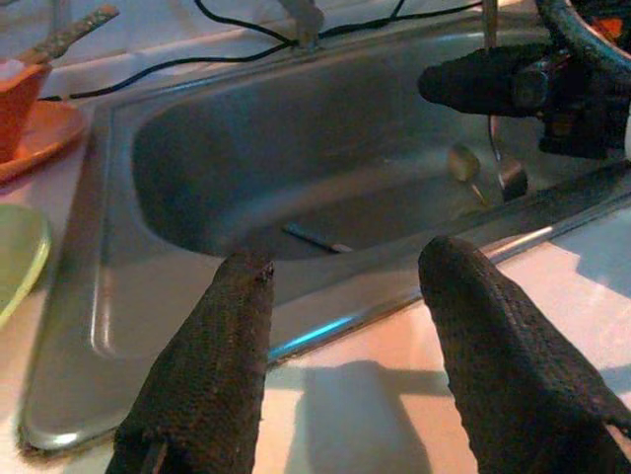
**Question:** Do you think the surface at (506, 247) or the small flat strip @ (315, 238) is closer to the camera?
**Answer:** surface at (506, 247)

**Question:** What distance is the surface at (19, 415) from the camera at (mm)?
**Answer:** 129

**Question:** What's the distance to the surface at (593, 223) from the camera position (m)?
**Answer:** 0.165

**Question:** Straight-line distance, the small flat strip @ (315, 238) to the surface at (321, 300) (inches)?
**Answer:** 12.6

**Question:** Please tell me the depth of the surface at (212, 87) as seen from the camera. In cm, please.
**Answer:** 42.5

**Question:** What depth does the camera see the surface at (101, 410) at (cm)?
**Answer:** 12.4

